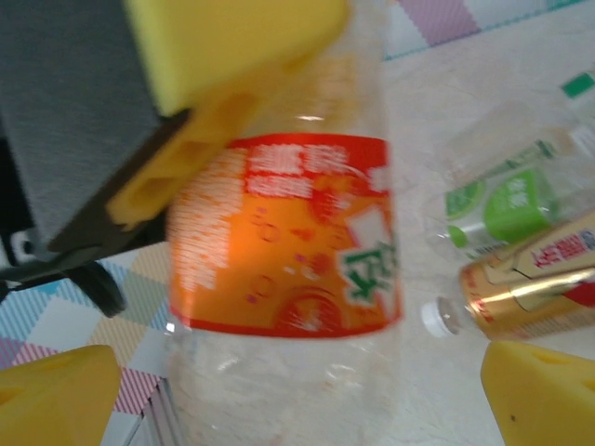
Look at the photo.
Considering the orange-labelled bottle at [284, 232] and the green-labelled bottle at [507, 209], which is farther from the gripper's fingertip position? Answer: the green-labelled bottle
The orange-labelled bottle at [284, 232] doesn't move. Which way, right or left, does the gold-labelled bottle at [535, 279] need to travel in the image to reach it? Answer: left
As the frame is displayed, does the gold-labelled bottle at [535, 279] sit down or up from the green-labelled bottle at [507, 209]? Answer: down
